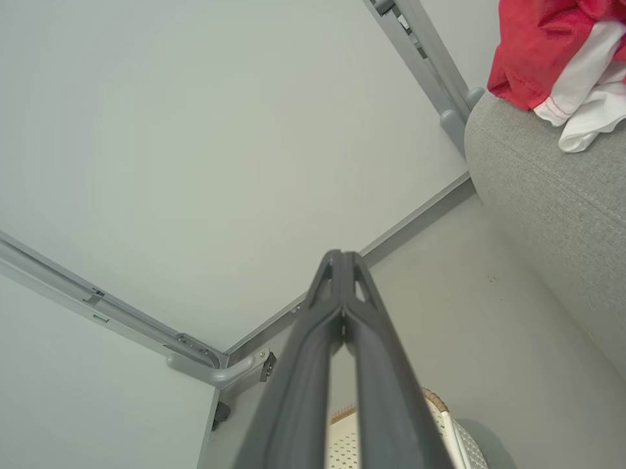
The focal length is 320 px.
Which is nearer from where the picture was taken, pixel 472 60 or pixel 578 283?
pixel 578 283

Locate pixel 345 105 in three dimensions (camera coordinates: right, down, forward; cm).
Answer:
(6.7, -26.1, 64.4)

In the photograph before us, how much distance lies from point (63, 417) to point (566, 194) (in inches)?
34.52

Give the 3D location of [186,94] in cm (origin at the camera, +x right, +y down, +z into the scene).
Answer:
(-24.6, -27.2, 62.9)

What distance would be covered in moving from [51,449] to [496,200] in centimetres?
84.8

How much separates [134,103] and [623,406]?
2.969 ft

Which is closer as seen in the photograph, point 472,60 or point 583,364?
point 583,364

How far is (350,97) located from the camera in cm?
63.6

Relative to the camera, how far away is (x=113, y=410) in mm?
695

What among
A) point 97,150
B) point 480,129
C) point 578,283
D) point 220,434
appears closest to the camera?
point 578,283

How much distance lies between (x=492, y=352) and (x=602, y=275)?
35.0 cm

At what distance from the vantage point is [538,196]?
273mm

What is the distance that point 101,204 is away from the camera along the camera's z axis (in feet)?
2.441

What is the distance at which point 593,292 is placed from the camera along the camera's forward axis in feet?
0.745

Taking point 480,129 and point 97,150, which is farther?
point 97,150

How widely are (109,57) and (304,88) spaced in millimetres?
359

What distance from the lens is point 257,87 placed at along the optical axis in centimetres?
62.5

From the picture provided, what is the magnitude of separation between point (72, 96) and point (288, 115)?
414 millimetres

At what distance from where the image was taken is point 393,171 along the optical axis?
2.361 feet

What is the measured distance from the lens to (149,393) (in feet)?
2.527

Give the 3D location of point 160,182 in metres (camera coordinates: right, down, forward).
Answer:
(-0.335, -0.114, 0.721)

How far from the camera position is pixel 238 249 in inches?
32.31

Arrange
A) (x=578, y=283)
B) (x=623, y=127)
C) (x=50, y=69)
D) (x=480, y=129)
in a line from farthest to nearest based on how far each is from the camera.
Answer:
(x=50, y=69)
(x=480, y=129)
(x=578, y=283)
(x=623, y=127)
